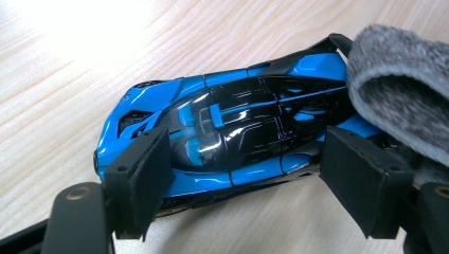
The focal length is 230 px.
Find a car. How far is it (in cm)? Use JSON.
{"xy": [247, 116], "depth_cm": 10.9}
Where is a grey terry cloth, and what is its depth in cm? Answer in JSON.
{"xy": [398, 62], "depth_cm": 9.0}
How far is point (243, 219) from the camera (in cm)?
11.9
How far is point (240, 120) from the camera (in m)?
0.108
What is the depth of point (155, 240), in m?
0.113
